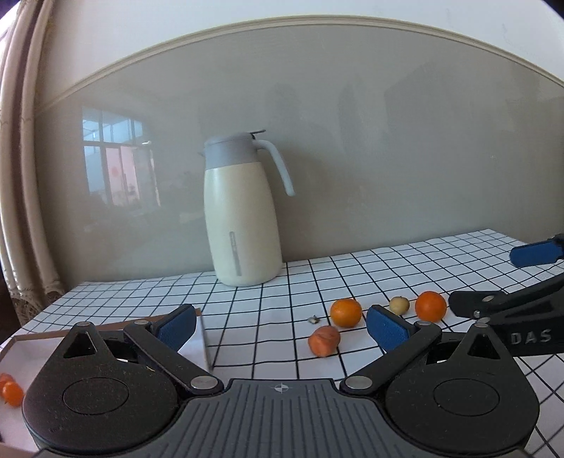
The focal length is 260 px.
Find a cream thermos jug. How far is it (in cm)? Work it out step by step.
Position in the image: (241, 226)
Edge pixels: (248, 132), (250, 285)
Size in the image = sqrt((250 - 248)^2 + (285 - 132)^2) = 153 px
Physical size ≈ 27.2 cm
Distance from the camera = focal length * physical size / size in the image = 260 * 27.2 / 153 = 46.2 cm
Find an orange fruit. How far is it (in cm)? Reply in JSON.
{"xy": [345, 312], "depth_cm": 30.4}
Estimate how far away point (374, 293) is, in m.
0.38
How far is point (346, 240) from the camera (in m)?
0.58
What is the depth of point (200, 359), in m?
0.28
